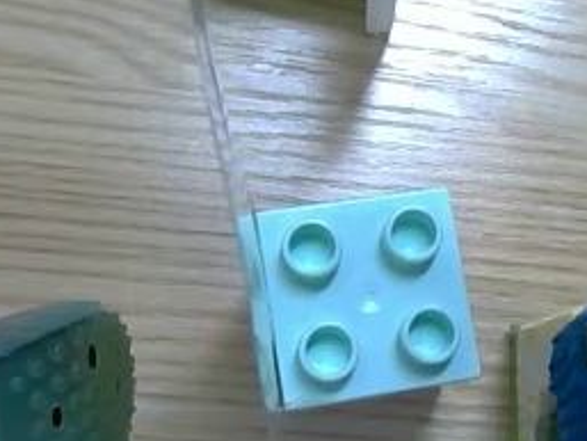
Operator: Compute the depth of the light blue brick at pixel (362, 325) in camera coordinates. [centimeters] No need to be exact.
Robot: 15 centimeters
Operator: What's the depth of the spot at (288, 156) in this frame (centimeters)? No need to be exact.
Robot: 19 centimeters
Operator: Where along the depth axis is the spot at (323, 60), counting from the camera (centimeters)? No need to be exact.
Robot: 20 centimeters
